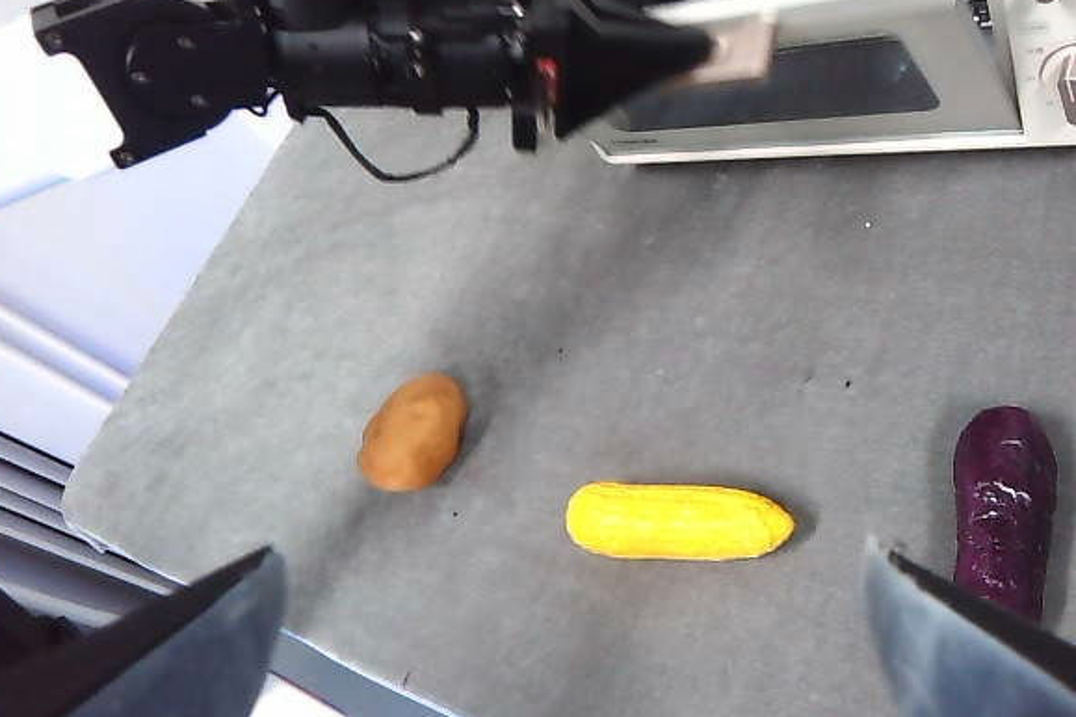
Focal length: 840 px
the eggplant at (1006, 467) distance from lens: 38.1 cm
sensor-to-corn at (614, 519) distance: 47.2 cm
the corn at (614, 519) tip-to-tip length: 13.1 cm
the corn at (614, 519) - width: 3.9 cm
